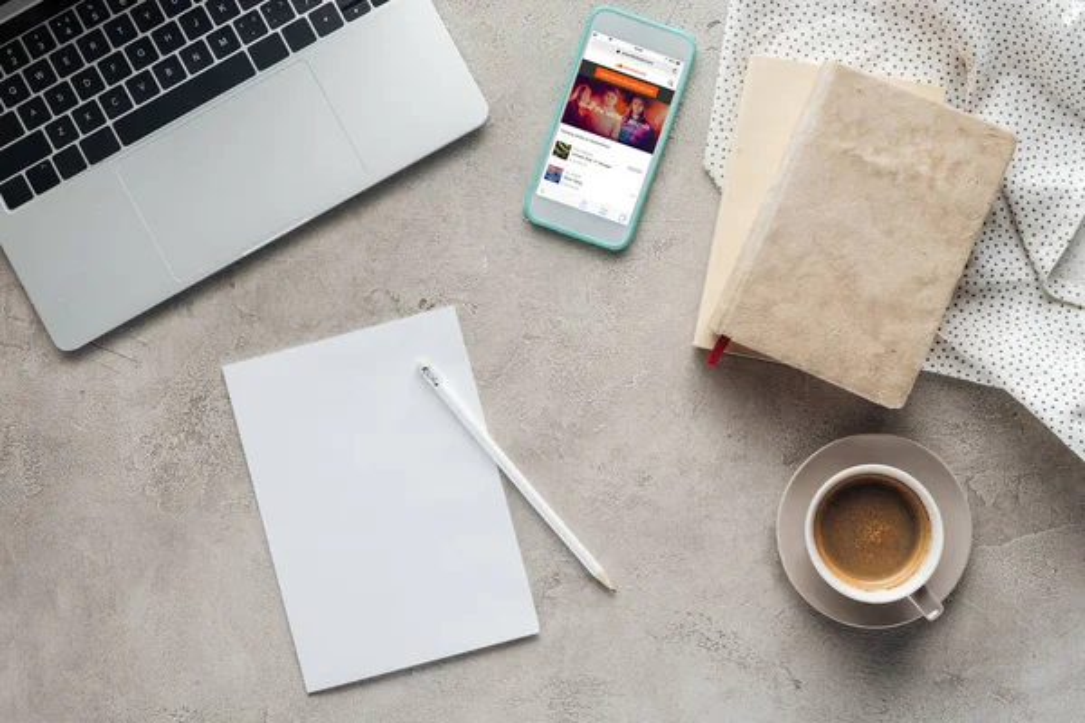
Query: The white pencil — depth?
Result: About 95 centimeters.
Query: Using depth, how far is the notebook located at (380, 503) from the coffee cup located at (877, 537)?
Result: About 30 centimeters apart.
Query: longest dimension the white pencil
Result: 18 centimeters or so.
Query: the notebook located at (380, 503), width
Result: About 14 centimeters across.
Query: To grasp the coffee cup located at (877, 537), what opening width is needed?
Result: My estimate is 8 centimeters.
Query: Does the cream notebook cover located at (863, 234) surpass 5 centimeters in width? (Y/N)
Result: Y.
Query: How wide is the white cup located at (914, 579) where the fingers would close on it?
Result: Close to 8 centimeters.
